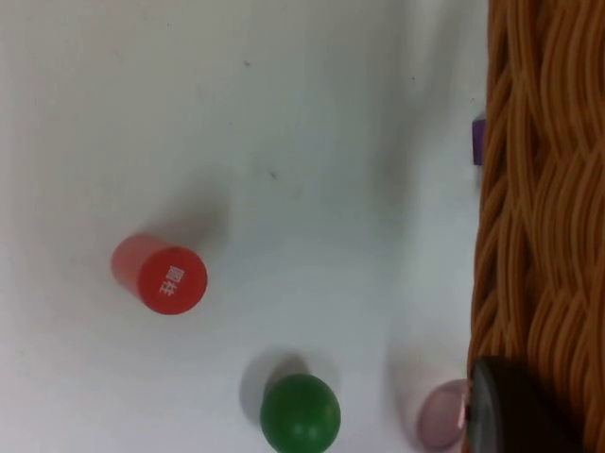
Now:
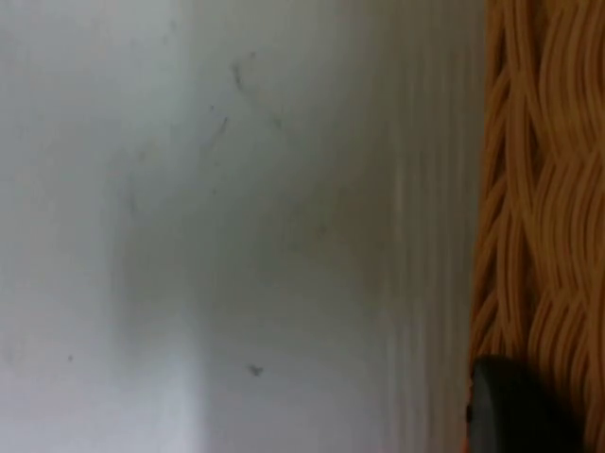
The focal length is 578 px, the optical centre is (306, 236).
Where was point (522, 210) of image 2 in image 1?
moved
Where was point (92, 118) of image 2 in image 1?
out of view
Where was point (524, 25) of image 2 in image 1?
moved
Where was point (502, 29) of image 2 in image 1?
moved
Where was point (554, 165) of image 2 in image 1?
moved
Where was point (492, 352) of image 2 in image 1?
on the gripper
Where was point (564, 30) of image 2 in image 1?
moved
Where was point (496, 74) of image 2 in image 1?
moved
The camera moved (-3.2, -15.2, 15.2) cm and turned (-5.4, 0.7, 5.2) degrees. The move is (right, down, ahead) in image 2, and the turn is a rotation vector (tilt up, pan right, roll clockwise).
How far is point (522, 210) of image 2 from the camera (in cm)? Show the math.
In image 1: it moved, so can't triangulate
Depth ≈ 11.9 cm
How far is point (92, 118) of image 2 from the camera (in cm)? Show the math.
In image 1: out of view, so can't triangulate
Depth ≈ 12.2 cm
